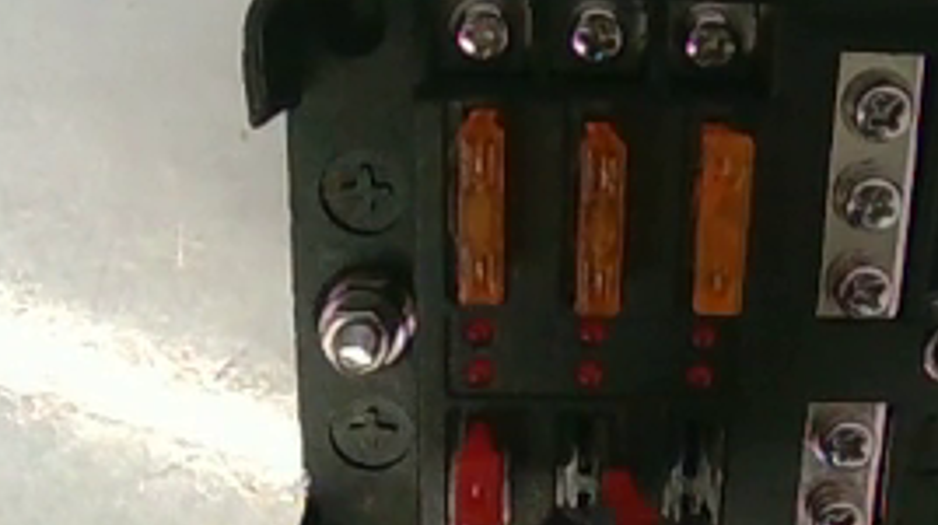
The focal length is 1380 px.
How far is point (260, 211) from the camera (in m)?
0.169
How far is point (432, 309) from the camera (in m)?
0.148
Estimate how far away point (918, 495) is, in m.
0.166
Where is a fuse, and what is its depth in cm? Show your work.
Position in the image: (726, 155)
Opposite edges: (716, 314), (728, 129)
Size in pixels = sqrt((728 - 716)^2 + (314 - 129)^2) = 185 px
Physical size: about 1.9 cm
Distance from the camera = focal length * physical size / size in pixels = 1380 * 1.9 / 185 = 14.2 cm
